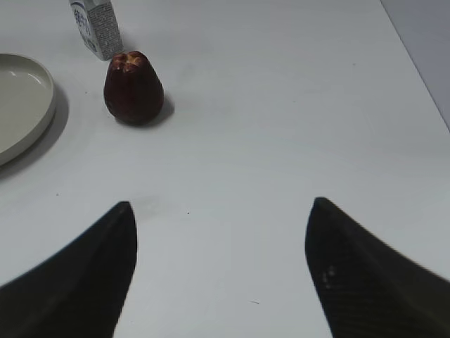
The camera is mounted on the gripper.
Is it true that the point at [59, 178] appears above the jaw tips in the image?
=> Yes.
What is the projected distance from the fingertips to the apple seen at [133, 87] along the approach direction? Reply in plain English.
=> The approach-axis offset between the TCP and the apple seen at [133, 87] is 31.6 cm.
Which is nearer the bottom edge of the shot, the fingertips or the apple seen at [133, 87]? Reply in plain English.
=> The fingertips are nearer the bottom of the shot than the apple seen at [133, 87].
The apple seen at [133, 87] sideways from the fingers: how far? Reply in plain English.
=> The TCP must translate sideways to align with the apple seen at [133, 87], by 10.2 cm left.
